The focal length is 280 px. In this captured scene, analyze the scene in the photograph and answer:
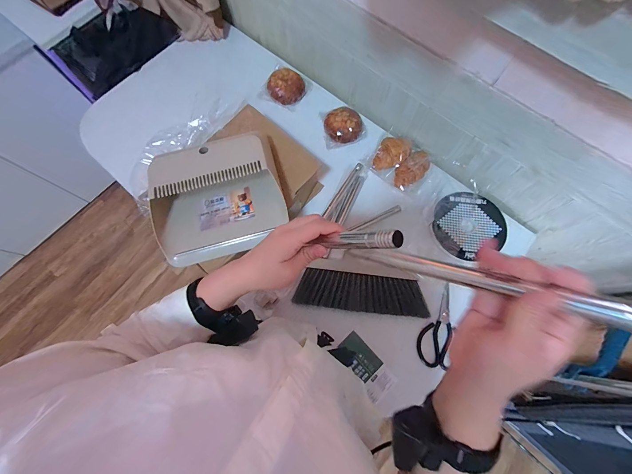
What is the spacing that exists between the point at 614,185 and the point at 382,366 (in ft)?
1.811

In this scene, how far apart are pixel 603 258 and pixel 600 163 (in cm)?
27.1

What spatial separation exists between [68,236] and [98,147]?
84.7 cm

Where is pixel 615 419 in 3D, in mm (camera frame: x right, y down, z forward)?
(650, 396, 603)

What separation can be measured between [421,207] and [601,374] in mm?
457

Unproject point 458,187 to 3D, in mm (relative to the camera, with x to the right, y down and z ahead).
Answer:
(360, -124, 702)

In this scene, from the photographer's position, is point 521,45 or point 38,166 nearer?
point 521,45

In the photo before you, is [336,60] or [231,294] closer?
[231,294]

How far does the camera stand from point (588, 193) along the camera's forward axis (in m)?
0.542

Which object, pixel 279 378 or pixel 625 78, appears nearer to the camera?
pixel 279 378

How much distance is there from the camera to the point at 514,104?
1.688 ft

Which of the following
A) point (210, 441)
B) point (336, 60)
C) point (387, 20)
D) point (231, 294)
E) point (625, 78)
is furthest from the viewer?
point (336, 60)

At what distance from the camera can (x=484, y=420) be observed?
0.241 meters

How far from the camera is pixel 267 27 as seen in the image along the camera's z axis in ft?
2.703

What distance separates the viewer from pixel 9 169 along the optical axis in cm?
110.3

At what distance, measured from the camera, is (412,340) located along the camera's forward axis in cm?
60.2

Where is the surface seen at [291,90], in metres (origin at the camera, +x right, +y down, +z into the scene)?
(-0.069, -0.410, 0.777)

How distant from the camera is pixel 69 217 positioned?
1.397 metres

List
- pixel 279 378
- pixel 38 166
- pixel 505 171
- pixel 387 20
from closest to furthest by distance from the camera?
pixel 279 378
pixel 387 20
pixel 505 171
pixel 38 166

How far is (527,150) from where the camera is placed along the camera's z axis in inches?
22.15

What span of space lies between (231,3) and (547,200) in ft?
3.322

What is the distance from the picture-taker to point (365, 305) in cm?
63.1

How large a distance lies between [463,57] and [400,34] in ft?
0.456
